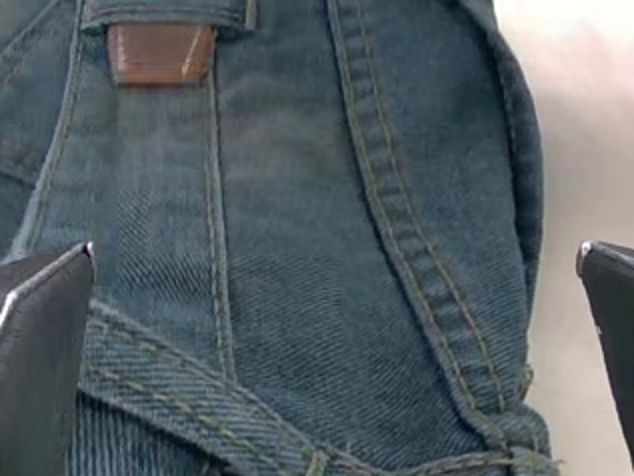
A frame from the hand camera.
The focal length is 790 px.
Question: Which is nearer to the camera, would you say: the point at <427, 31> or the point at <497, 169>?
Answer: The point at <497, 169>.

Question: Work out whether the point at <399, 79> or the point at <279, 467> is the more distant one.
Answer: The point at <399, 79>.

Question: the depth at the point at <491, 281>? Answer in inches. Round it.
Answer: Around 7 inches.

